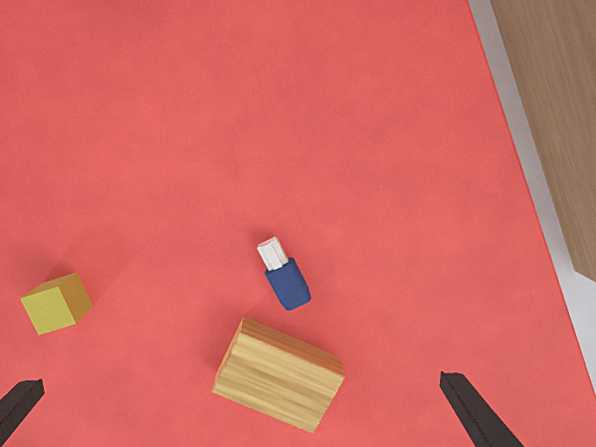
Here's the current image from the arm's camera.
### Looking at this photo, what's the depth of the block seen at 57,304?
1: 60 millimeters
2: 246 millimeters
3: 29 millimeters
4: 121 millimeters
2: 246 millimeters

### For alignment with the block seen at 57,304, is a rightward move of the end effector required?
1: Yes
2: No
2: No

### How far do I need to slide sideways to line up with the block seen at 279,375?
11 millimeters to the right.

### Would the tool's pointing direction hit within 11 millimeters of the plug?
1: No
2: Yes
1: No

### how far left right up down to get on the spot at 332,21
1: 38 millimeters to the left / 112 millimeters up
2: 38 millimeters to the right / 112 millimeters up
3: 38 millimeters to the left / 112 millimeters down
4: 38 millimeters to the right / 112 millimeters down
2: 38 millimeters to the right / 112 millimeters up

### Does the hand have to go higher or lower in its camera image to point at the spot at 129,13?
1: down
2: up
2: up

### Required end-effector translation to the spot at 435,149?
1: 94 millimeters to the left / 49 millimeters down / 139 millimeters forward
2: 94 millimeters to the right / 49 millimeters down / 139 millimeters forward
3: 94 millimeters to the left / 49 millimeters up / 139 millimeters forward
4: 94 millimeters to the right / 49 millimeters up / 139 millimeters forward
4: 94 millimeters to the right / 49 millimeters up / 139 millimeters forward

